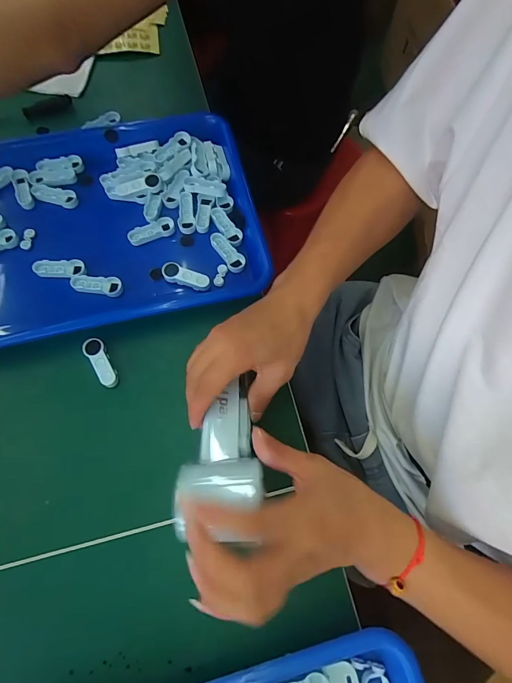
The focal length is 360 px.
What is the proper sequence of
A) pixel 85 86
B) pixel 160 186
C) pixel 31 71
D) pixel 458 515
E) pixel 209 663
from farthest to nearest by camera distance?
pixel 85 86
pixel 160 186
pixel 31 71
pixel 209 663
pixel 458 515

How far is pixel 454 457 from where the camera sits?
0.251m

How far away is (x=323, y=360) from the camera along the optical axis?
47.3cm

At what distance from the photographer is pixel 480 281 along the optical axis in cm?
21.9

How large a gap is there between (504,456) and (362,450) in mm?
178

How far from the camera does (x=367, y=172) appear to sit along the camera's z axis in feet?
1.014

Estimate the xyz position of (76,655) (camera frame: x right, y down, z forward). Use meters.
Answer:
(-0.134, 0.235, 0.270)

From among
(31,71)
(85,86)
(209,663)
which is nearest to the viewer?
(209,663)

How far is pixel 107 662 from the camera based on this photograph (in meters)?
0.269

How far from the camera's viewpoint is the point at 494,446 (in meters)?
0.216

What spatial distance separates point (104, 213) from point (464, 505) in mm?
430

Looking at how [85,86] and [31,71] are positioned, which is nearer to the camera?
[31,71]

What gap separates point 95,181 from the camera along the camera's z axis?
413mm

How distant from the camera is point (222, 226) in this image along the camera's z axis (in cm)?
39.7

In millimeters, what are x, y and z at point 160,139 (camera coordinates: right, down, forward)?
(-110, -232, 415)

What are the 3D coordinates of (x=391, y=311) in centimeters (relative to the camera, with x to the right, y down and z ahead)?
(16.0, -3.5, 42.6)

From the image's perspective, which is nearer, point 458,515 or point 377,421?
point 458,515

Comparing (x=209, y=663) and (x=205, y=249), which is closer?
(x=209, y=663)

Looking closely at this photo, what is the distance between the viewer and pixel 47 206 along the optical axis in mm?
397

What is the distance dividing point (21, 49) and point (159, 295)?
0.747 feet

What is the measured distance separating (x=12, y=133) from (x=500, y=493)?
60.4 centimetres

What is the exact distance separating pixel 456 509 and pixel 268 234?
720 mm

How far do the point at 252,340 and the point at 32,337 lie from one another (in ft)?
0.663
